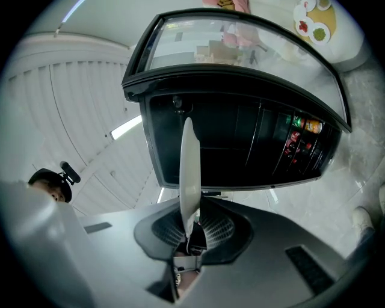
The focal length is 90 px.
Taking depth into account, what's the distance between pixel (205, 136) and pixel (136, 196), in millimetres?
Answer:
2936
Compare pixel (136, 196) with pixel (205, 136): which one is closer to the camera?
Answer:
pixel (205, 136)
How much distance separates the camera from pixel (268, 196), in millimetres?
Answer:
889
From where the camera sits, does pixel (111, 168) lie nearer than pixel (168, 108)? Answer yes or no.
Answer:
no
